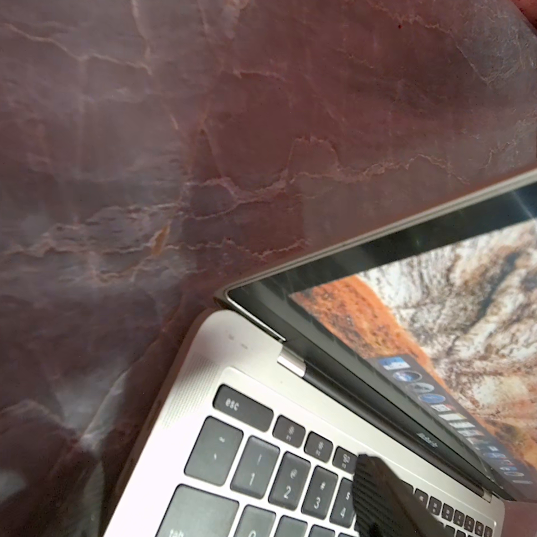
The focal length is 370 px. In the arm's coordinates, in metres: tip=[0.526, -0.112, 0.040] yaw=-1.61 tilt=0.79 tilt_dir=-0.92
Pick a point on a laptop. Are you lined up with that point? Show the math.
Laptop: pixel (202, 372)
Spot straight below the gripper: (194, 451)
Gap right in the picture ~ 0.003 m
Gap up in the picture ~ 0.021 m
Picture right, in the arm's axes = (cos(yaw), sin(yaw)) = (cos(-1.61), sin(-1.61)) = (-0.039, -0.999)
Picture up, in the arm's axes = (-sin(yaw), cos(yaw)) = (0.999, -0.039)
Move = gap right * picture right + gap up * picture up = 0.003 * (-0.039, -0.999) + 0.021 * (0.999, -0.039) = (0.021, -0.004) m
Goal = tip + move = (0.526, -0.112) + (0.021, -0.004) = (0.547, -0.116) m
Length of the move = sqrt(0.021**2 + (-0.004)**2) = 0.021 m
Lined up (within 0.02 m)? 0.021 >= 0.02, so no
